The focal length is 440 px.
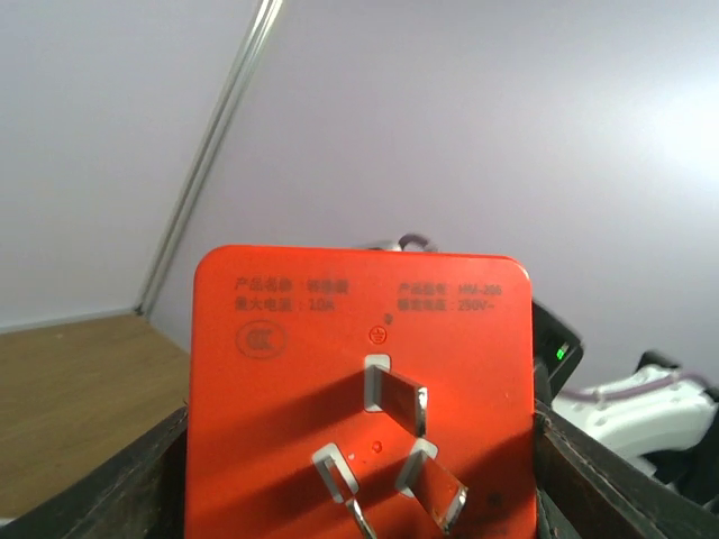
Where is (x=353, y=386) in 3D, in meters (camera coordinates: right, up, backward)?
(-0.001, -0.019, -0.073)

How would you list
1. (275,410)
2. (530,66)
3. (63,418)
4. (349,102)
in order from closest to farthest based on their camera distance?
(275,410) < (63,418) < (530,66) < (349,102)

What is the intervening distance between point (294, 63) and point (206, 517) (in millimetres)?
844

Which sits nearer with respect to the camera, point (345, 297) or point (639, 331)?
point (345, 297)

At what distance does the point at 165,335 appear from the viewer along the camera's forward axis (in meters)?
0.868

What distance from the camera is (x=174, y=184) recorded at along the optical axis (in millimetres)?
849

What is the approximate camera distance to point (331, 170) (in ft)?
2.595

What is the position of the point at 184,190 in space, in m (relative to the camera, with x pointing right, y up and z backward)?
(-0.345, 0.168, -0.877)

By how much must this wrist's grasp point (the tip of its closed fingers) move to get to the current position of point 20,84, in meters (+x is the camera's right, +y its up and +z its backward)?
(-0.413, 0.266, -0.438)

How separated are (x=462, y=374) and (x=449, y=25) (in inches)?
29.89

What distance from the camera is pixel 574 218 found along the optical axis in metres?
0.663

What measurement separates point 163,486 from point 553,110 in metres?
0.728

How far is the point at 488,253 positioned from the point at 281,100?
1.526 feet

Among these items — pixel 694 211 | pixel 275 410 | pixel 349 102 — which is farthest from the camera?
pixel 349 102

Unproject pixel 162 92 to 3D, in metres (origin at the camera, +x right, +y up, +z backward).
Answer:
(-0.320, 0.297, -0.716)

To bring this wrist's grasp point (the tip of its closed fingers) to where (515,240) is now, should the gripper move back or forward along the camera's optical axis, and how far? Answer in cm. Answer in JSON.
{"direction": "forward", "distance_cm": 59.9}

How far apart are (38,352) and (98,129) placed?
345mm

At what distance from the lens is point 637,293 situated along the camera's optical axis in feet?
2.111

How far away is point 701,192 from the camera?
1.983 feet

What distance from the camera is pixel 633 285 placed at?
25.36 inches

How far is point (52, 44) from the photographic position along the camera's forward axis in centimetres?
54.0

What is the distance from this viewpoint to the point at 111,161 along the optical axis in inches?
27.60

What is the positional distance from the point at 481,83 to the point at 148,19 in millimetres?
505

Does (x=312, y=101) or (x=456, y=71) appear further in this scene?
(x=312, y=101)

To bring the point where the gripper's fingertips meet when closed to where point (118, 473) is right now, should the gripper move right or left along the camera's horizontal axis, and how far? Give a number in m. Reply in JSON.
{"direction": "left", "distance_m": 0.036}

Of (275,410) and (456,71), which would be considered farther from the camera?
(456,71)

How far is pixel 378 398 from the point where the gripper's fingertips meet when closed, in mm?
27
